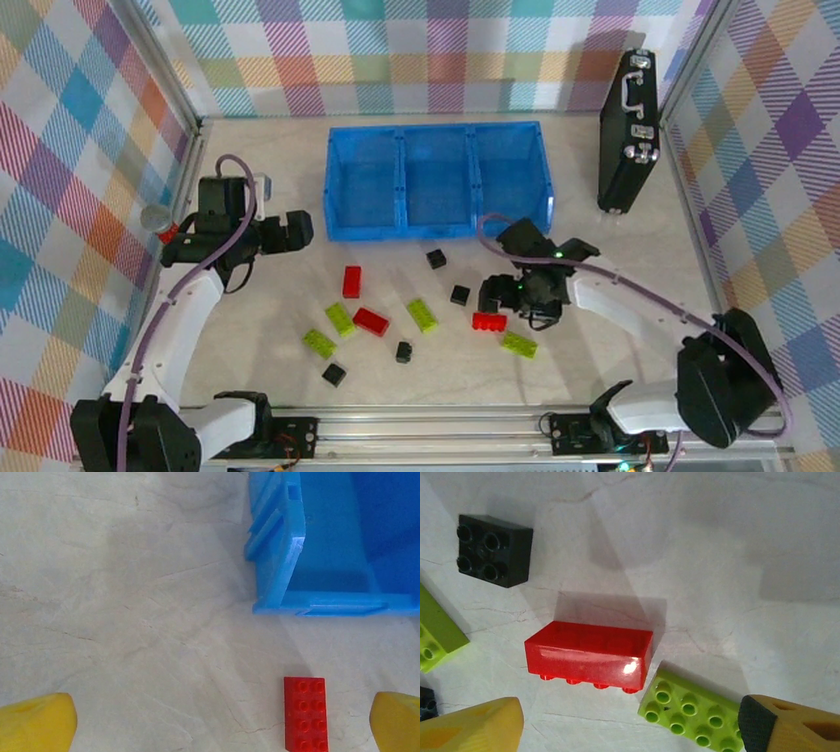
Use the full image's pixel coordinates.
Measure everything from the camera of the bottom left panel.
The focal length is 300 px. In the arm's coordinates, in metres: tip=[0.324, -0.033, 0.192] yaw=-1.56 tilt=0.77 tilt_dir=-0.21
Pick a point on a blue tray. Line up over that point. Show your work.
Blue tray: at (280, 529)
Going straight down, the gripper lands at: (179, 694)
Gap right in the picture ≈ 0.060 m
Gap up in the picture ≈ 0.112 m
Picture right, in the arm's axes = (cos(yaw), sin(yaw)) = (cos(-1.56), sin(-1.56)) = (0.011, -1.000)
Picture up, in the arm's axes = (-sin(yaw), cos(yaw)) = (1.000, 0.011)
Move = gap right × picture right + gap up × picture up = 0.060 × (0.011, -1.000) + 0.112 × (1.000, 0.011) = (0.113, -0.059) m
Target = tip + move = (0.324, -0.033) + (0.113, -0.059) = (0.437, -0.092) m
Length of the move = √(0.113² + (-0.059)²) = 0.127 m
Lined up before the move (within 0.02 m)? 0.127 ≥ 0.02, so no
